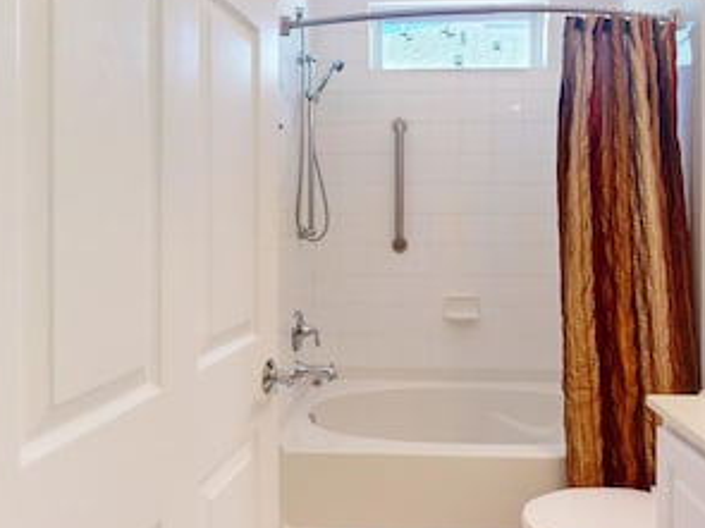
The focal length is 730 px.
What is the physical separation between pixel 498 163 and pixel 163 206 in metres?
2.49

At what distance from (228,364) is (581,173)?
1.58 meters

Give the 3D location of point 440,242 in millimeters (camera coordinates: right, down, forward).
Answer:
(399, -101, 3254)

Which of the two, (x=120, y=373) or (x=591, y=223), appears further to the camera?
(x=591, y=223)

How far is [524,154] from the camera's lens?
3.20 meters

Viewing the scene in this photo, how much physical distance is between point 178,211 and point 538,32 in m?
2.74

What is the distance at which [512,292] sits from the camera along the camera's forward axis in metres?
3.22

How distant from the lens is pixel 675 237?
227 cm

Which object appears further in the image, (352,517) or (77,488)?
(352,517)

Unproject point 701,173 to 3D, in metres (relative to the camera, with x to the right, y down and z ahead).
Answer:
(1.10, -0.29, 2.25)

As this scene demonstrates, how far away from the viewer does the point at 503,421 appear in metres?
3.17

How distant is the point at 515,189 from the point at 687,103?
3.11ft

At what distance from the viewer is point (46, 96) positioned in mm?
689

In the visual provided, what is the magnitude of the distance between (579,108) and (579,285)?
1.92 feet

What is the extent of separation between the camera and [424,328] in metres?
3.27

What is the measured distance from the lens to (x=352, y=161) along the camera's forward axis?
10.8ft

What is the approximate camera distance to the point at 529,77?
319 cm

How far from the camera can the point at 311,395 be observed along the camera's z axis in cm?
305

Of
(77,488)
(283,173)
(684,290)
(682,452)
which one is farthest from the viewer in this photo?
(283,173)

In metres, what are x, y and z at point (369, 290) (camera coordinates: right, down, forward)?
(0.08, 0.11, 3.28)

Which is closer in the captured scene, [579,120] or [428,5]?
[579,120]

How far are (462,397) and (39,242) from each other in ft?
8.91

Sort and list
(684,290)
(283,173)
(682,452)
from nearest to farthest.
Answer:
1. (682,452)
2. (684,290)
3. (283,173)
